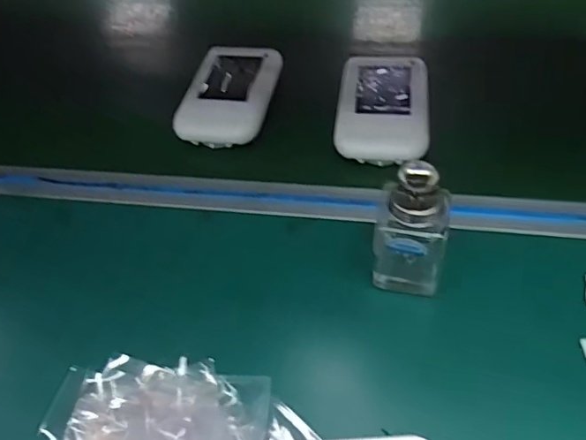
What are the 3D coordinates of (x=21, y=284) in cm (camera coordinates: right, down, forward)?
(-28.0, 6.6, 54.5)

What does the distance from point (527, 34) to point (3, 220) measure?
31.33 inches

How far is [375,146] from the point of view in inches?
20.99

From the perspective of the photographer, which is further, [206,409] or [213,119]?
[213,119]

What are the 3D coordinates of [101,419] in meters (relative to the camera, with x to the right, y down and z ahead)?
(-0.135, 0.140, 0.370)

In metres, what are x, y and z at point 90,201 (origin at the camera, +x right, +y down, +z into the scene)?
(-0.221, -0.020, 0.573)

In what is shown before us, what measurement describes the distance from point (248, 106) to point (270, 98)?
4.0 centimetres

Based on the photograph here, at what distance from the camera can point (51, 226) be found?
56.5 centimetres

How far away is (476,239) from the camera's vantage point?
470 mm

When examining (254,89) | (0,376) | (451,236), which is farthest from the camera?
(254,89)

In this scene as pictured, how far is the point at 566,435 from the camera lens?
410 mm

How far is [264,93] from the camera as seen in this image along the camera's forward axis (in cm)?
60.1

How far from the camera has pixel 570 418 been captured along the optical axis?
0.411 m

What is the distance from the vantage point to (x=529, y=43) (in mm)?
838

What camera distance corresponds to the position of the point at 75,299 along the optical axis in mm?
580

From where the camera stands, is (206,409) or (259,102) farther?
(259,102)

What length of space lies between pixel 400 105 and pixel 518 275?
21.9 centimetres

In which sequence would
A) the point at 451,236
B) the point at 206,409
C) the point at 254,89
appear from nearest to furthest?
the point at 206,409
the point at 451,236
the point at 254,89

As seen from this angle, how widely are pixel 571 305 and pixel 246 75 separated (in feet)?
1.386

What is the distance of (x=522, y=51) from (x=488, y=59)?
5.8 centimetres

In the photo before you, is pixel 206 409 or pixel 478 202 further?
pixel 478 202

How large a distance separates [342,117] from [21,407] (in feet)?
1.457

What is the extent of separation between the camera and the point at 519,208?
1.587ft
